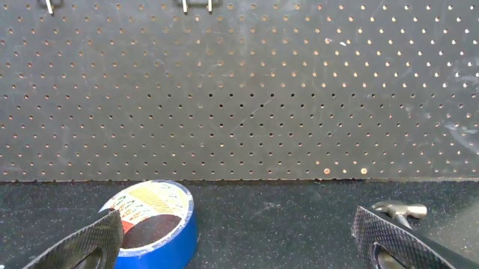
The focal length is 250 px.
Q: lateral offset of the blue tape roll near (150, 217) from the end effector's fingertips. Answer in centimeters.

10.1 centimeters left

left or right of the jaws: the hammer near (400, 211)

right

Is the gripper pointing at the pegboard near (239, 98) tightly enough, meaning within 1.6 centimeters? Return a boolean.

false

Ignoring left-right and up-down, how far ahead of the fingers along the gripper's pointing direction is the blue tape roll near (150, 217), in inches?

4.8 inches

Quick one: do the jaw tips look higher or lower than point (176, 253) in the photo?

higher

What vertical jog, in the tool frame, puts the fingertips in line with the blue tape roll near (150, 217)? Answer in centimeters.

13.6 centimeters down

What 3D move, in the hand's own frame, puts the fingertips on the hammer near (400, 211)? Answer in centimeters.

17.9 centimeters right, 12.9 centimeters down, 13.0 centimeters forward

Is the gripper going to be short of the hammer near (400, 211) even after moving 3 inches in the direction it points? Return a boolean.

true

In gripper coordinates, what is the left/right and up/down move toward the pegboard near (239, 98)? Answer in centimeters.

0.2 centimeters left, 2.9 centimeters down

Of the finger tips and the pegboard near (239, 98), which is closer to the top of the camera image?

the pegboard near (239, 98)

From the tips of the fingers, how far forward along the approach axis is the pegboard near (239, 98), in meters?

0.218 meters

